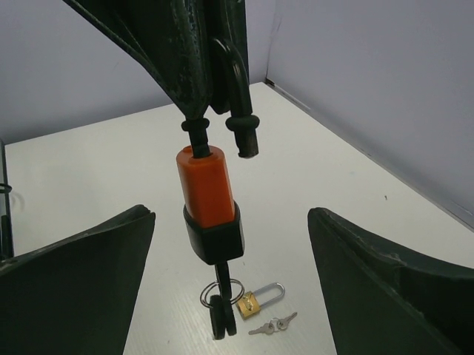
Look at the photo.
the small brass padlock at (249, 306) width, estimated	2.5 cm
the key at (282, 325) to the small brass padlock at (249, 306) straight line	5.1 cm
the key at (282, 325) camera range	39.1 cm
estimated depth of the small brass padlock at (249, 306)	39.8 cm
